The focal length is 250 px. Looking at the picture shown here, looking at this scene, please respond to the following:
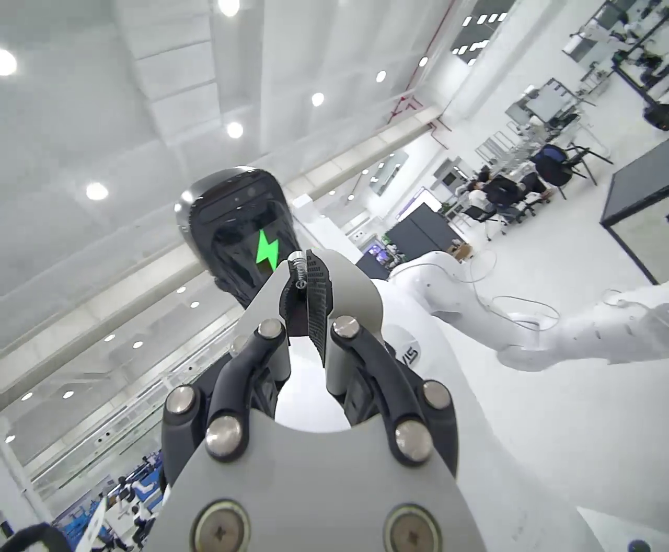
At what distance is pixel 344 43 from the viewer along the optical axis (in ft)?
11.57

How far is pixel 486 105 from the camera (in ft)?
16.53

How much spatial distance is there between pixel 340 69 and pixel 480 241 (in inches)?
148.81

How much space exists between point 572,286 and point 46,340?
6288mm

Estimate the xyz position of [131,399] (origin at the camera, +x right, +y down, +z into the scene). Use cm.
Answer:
(-394.0, 268.2, 508.1)

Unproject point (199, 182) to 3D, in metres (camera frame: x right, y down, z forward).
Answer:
(-0.163, -0.116, 0.330)

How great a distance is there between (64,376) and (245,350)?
20.158 feet

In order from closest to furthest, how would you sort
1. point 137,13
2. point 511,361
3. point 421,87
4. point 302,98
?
point 511,361, point 137,13, point 302,98, point 421,87

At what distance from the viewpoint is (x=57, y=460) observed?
4.32 metres

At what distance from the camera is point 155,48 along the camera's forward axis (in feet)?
7.41

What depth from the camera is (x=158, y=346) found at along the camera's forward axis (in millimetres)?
5384

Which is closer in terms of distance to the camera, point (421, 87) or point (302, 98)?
point (302, 98)

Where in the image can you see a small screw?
(299, 269)

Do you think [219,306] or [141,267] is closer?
[141,267]

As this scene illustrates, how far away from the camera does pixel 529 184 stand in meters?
3.25

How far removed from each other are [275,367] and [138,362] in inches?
265.53

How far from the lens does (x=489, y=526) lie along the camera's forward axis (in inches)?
11.30

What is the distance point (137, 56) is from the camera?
7.257 feet
